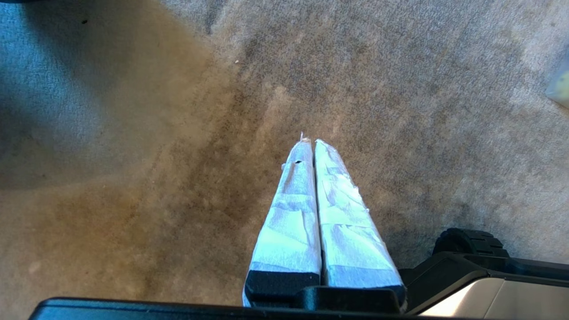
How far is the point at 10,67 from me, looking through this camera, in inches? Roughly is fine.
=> about 21 inches
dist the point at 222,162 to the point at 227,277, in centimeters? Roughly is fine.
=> about 23 centimeters
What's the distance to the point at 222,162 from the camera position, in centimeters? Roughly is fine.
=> about 55 centimeters
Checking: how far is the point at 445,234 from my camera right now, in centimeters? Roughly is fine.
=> about 54 centimeters
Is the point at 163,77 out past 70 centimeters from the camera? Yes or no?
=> no
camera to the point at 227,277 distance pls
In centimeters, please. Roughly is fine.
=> about 57 centimeters
